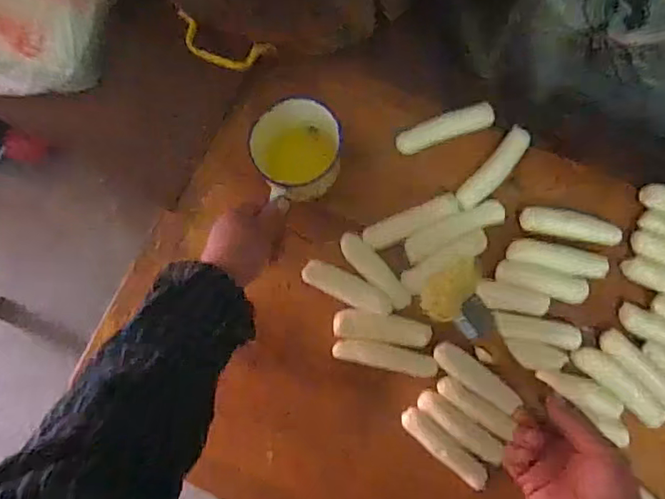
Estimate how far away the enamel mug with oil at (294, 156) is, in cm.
59.9
